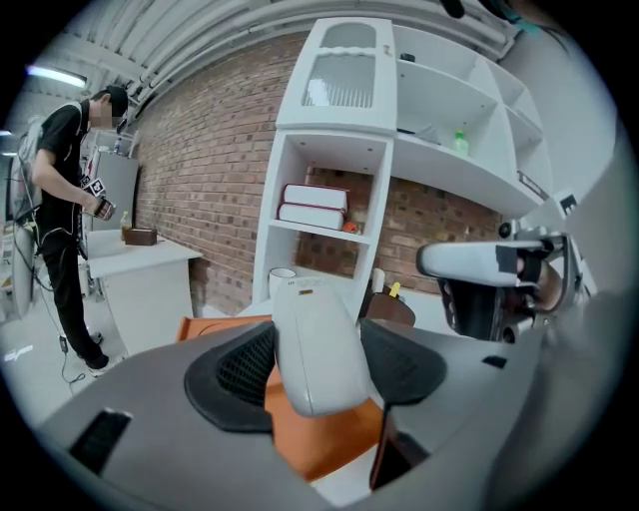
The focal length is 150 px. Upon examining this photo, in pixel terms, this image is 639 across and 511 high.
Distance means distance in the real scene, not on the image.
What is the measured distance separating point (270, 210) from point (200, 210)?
77.6 cm

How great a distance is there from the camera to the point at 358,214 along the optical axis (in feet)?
2.017

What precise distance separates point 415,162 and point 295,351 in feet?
1.688

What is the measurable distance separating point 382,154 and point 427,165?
14.8 cm

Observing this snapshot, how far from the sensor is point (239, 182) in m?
0.721

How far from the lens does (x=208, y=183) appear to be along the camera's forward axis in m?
0.769

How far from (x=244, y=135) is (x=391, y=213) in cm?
88.2

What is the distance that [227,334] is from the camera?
0.205 feet

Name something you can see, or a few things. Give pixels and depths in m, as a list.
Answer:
- remote control [318,344]: 0.076 m
- orange box [207,327]: 0.202 m

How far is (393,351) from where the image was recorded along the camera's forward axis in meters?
0.058

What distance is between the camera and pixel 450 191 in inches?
17.59

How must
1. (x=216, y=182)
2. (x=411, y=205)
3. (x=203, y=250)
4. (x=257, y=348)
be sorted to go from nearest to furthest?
(x=257, y=348) < (x=411, y=205) < (x=216, y=182) < (x=203, y=250)

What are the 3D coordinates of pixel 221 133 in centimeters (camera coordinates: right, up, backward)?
(-60.2, 73.2, -71.3)

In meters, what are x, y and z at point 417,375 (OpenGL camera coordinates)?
(0.040, -0.050, -0.042)

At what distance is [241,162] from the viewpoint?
704 mm

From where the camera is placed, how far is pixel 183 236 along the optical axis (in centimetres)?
87.2

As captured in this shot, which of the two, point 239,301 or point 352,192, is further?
point 239,301

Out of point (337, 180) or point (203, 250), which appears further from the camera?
point (203, 250)
